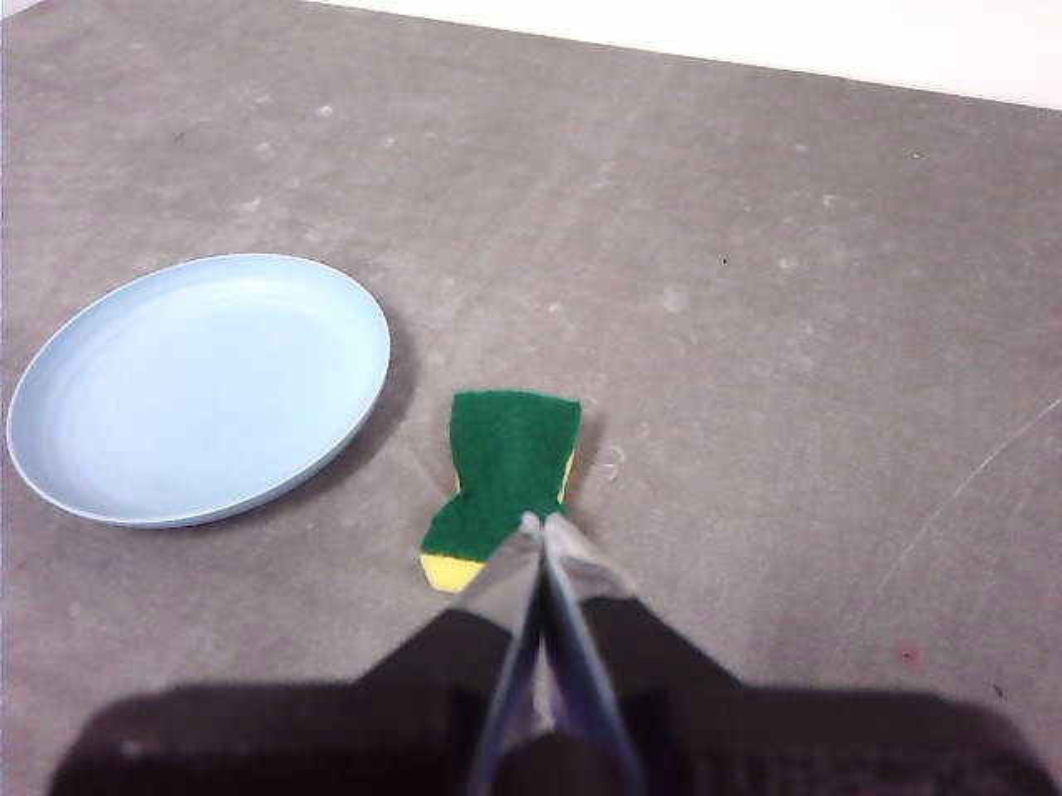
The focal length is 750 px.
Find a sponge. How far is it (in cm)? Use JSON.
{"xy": [510, 438], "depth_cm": 36.1}
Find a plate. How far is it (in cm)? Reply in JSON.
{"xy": [211, 382], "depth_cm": 43.0}
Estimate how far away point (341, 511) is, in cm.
37.8
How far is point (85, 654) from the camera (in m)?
0.332
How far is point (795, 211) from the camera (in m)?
0.536
